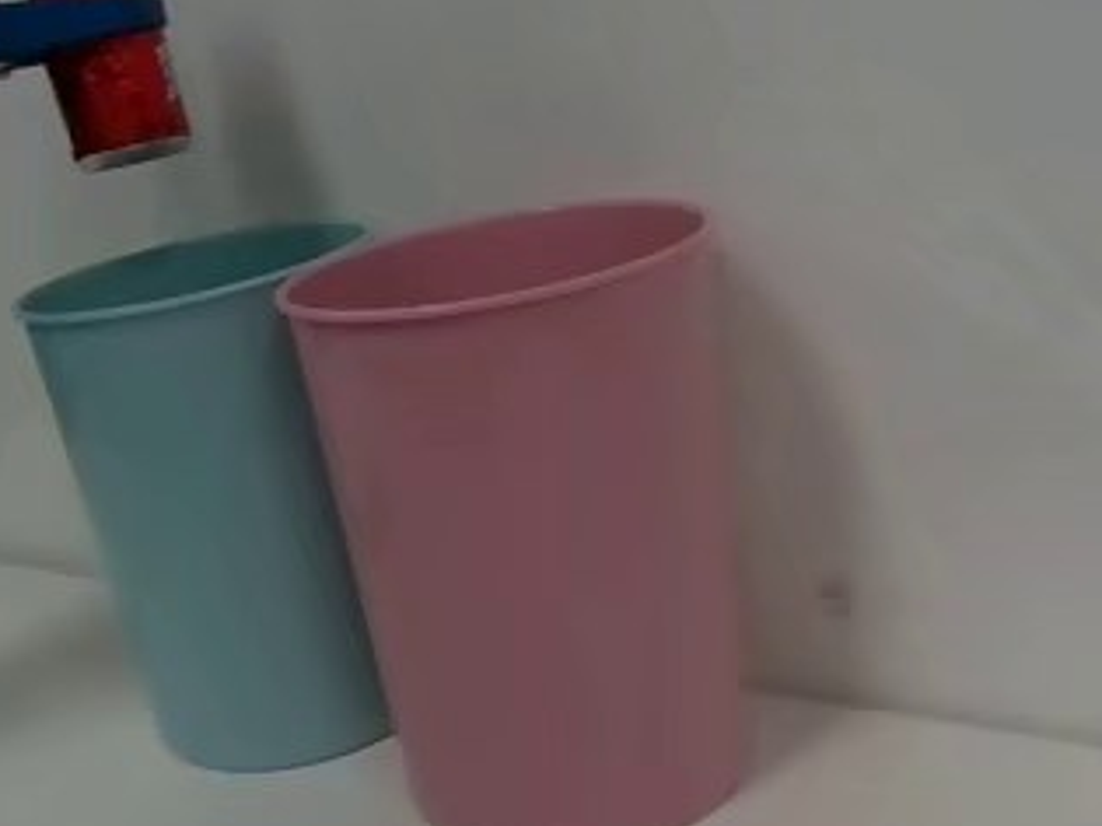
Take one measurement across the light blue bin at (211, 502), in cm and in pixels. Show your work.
Physical size ≈ 26.1 cm
Edges: (189, 240), (215, 768)
Size in pixels = √((215 − 189)² + (768 − 240)²) = 529 px
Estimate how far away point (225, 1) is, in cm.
64.4
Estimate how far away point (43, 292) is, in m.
0.624
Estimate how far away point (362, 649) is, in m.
0.633
